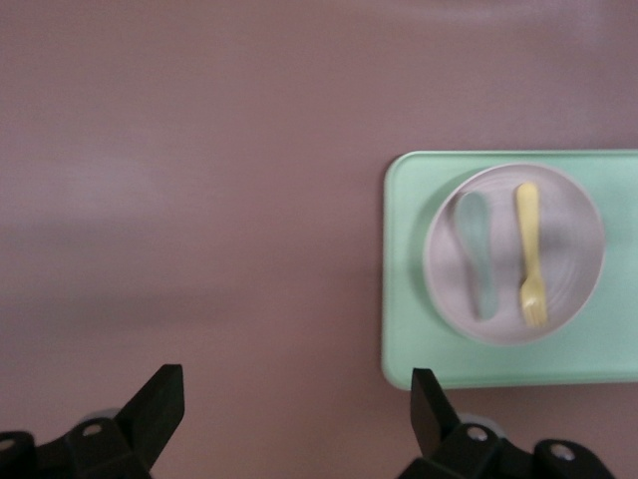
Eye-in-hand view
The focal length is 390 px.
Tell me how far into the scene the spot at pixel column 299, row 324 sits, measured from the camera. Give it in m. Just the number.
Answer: 0.435
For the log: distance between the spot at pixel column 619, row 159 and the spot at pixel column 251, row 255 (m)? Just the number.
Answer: 0.421
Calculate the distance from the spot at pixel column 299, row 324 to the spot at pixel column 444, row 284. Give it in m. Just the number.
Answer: 0.165
